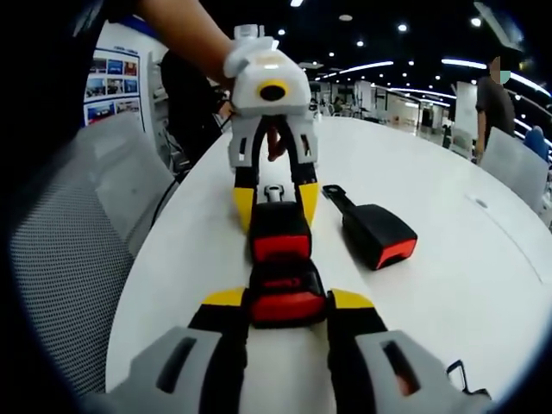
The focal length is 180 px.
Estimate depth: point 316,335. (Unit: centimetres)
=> I'd say 9.9 centimetres.
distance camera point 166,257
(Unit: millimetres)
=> Around 159 millimetres.
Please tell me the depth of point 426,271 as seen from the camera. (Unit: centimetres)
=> That's 12.8 centimetres.
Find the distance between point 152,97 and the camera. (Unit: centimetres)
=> It's about 151.1 centimetres away.
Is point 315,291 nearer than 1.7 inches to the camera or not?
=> no
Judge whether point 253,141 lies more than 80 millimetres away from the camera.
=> yes
